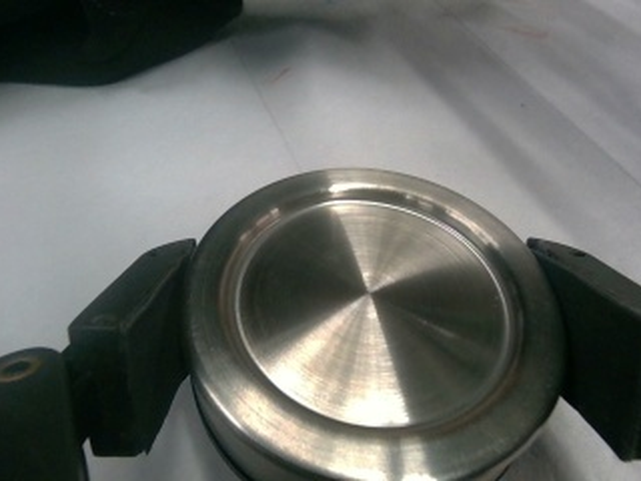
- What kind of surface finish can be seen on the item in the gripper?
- Circular brushed finish
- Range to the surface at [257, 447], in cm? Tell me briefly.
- That's 6.1cm.
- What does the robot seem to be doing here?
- It seems to be gripping a round metal object between its two fingers.
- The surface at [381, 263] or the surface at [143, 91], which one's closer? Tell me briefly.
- the surface at [381, 263]
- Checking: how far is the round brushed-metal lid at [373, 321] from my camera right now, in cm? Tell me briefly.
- 7.4cm, roughly.
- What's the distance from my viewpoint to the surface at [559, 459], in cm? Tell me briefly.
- It's roughly 9.4cm from the lens.
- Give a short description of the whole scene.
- Two black gripper fingers are on either side of a round, shiny metal object. Beneath it is a pale surface with faint lines and a few small marks. Part of a dark object shows in the top left corner.
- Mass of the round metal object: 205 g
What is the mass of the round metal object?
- The round metal object has a mass of 205 g.
